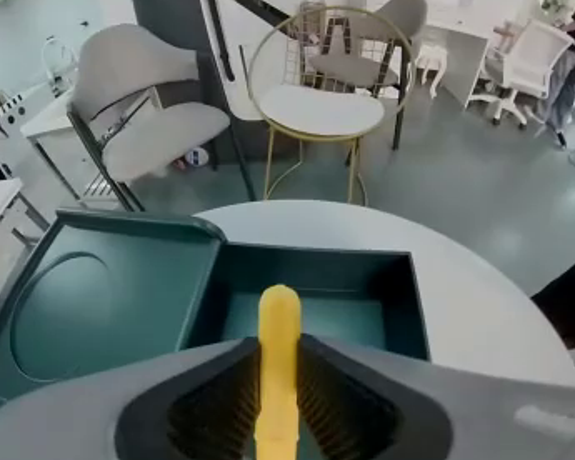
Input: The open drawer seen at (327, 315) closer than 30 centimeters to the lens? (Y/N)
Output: Y.
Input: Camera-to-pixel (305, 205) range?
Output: 25.3 centimeters.
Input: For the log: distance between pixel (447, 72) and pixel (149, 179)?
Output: 246.7 centimeters.
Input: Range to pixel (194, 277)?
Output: 12.8 centimeters.
